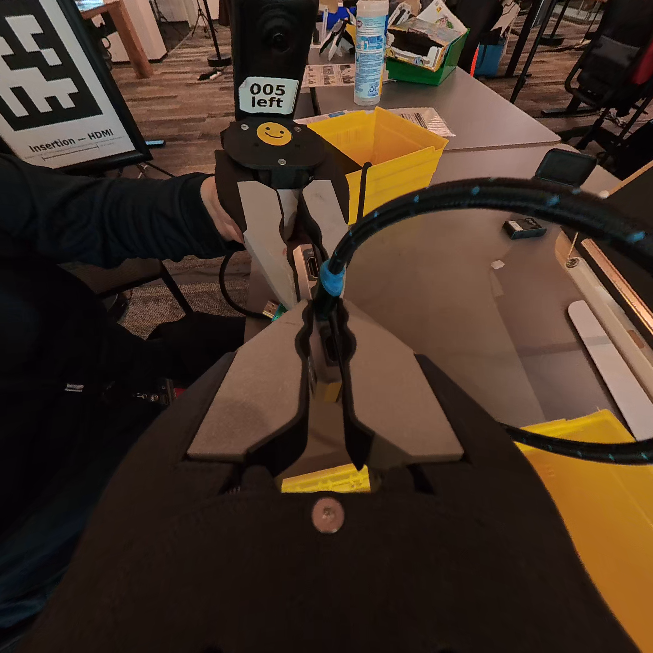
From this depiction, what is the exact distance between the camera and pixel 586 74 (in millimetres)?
1884

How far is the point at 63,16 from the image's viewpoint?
1.469 ft

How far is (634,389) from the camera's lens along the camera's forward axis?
30.9 centimetres

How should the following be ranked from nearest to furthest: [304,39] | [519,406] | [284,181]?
[304,39]
[284,181]
[519,406]

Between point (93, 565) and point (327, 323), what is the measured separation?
12.2cm

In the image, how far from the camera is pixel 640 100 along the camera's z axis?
1749 mm

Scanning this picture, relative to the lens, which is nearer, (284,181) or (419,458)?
(419,458)

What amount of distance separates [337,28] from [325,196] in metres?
1.55

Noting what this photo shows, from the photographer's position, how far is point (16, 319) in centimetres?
29.3

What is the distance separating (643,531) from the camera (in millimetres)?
186

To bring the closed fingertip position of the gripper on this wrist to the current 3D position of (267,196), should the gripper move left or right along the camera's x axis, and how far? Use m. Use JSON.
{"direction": "left", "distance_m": 0.040}

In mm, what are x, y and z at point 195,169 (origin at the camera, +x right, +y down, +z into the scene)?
(-1089, -1304, 2281)

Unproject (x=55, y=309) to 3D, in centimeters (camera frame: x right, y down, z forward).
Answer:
(-33.2, -2.1, 33.6)

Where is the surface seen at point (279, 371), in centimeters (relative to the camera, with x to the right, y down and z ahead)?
(-1.5, 1.4, 8.7)

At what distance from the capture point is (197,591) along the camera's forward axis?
41 millimetres

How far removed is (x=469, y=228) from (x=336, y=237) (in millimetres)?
418

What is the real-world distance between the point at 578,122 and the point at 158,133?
13.173 ft

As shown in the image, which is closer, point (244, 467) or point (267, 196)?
point (244, 467)

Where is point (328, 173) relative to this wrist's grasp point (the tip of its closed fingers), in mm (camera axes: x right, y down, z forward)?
(2, -101, 52)

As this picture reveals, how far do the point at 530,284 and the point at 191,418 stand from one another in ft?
1.61

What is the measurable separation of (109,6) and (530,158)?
2.87 meters

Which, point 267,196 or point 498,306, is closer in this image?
point 267,196

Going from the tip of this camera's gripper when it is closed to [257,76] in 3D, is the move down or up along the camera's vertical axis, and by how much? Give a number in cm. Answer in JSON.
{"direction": "up", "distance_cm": 14.7}

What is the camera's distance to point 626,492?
0.632 ft

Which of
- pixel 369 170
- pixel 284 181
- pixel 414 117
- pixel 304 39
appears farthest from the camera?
pixel 414 117

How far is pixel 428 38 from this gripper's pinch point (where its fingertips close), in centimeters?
113.0

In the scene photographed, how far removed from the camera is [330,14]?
4.640 feet
